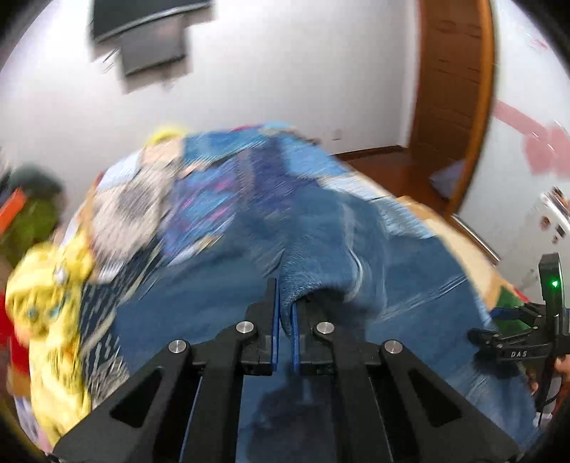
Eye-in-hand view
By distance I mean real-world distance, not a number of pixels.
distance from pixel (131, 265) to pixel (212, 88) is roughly 115.6 cm
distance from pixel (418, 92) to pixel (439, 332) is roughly 214.2 cm
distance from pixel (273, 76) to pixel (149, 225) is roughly 124.1 cm
